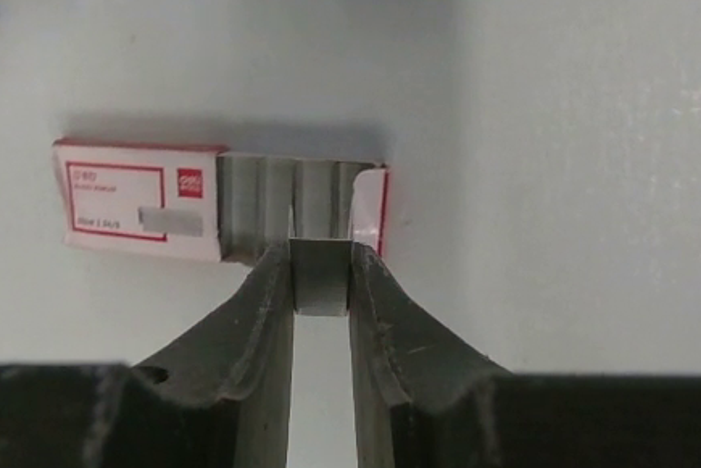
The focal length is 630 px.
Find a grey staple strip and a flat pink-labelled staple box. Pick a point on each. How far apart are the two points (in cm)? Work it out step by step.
Grey staple strip: at (321, 279), depth ≈ 13.6 cm
Flat pink-labelled staple box: at (134, 202), depth ≈ 22.4 cm
Difference across the image ≈ 6.9 cm
Depth difference = 22.4 - 13.6 = 8.8 cm
Straight-line distance = √(difference across the image² + depth difference²) = √(6.9² + 8.8²) = 11.2 cm
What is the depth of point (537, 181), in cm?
18.8
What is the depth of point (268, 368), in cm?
8.0
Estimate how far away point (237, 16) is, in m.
0.208
